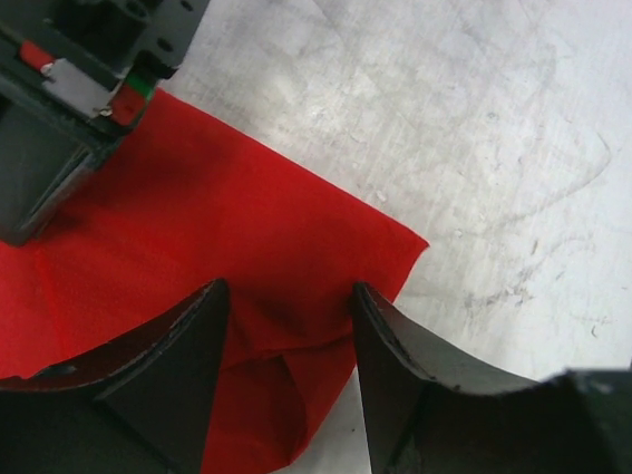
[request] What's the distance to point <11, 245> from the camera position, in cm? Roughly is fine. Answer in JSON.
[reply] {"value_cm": 14}
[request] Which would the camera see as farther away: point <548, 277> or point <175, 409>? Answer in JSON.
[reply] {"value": "point <548, 277>"}
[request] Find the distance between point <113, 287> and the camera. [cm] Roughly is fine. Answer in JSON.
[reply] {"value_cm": 14}
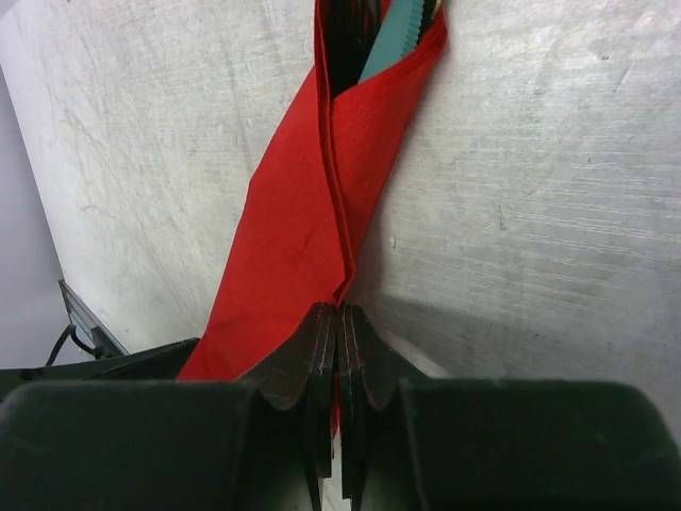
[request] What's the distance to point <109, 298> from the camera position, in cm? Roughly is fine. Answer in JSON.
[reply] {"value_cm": 48}
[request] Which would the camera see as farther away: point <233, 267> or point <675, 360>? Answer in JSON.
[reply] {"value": "point <233, 267>"}
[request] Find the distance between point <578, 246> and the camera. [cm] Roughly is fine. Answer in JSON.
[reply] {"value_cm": 10}
